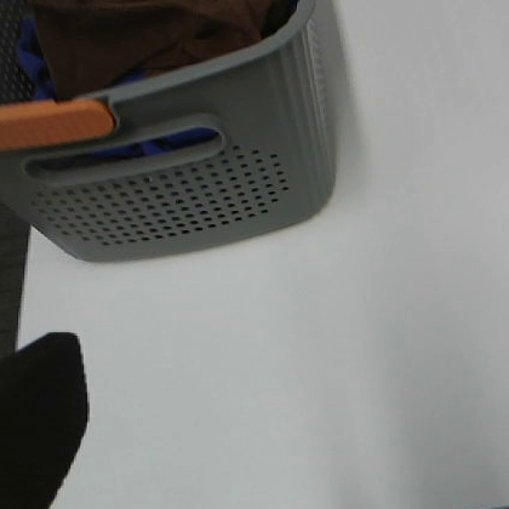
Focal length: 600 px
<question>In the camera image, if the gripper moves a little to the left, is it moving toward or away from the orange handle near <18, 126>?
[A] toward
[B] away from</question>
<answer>A</answer>
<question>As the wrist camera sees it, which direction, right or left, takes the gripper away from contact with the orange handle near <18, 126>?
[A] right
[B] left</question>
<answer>A</answer>
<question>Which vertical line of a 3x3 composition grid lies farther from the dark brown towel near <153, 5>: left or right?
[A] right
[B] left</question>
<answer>A</answer>
